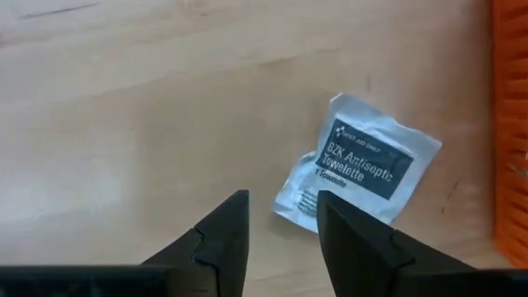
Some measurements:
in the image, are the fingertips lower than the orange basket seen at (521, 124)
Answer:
Yes.
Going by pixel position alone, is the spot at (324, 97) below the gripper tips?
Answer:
No.
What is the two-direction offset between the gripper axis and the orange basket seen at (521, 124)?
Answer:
Right 3.4 in / up 1.1 in.
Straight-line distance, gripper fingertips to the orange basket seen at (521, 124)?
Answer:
3.6 in.
